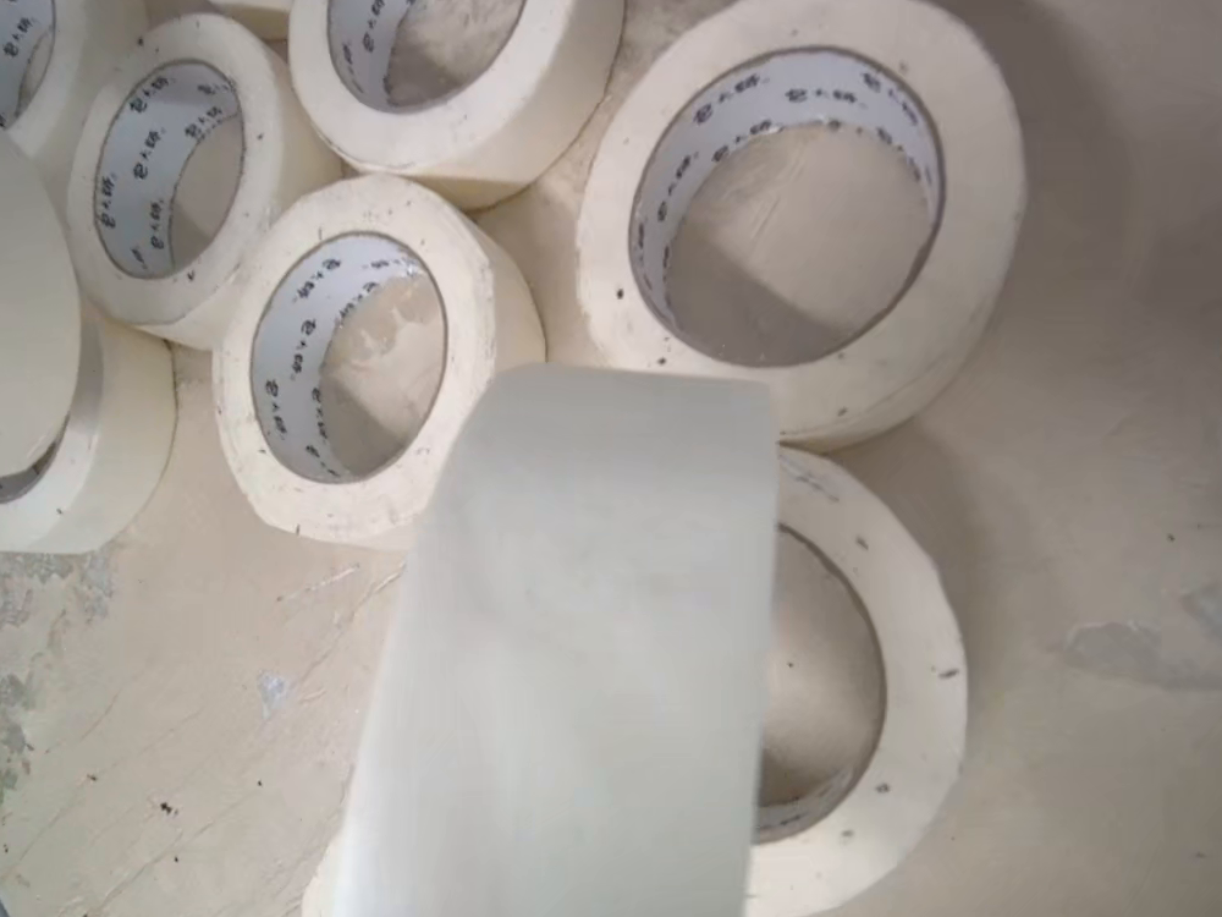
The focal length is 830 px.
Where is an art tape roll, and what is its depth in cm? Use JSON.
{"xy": [832, 51], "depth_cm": 22.3}
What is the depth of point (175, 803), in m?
0.34
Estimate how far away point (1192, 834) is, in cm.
20.5
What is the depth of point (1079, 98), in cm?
23.0
